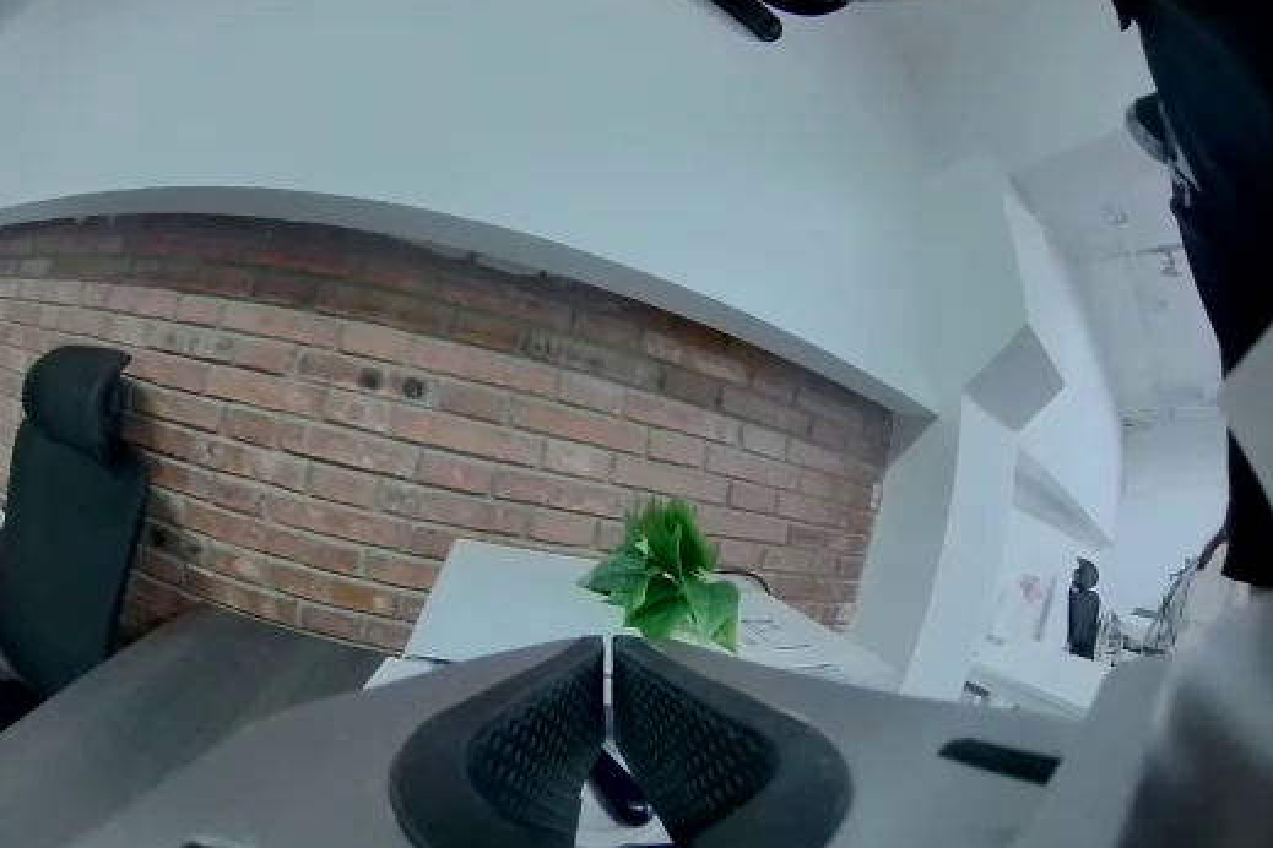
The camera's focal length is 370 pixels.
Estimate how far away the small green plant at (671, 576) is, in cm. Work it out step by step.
Physical span: about 13.3 cm
Edge pixels: (625, 538), (736, 631)
Span in pixels = sqrt((736 - 625)^2 + (631 - 538)^2) = 145 px
Depth = focal length * physical span / span in pixels = 370 * 13.3 / 145 = 33.9 cm
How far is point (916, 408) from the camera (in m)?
0.70
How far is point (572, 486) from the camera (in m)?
0.61
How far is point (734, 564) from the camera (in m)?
0.70
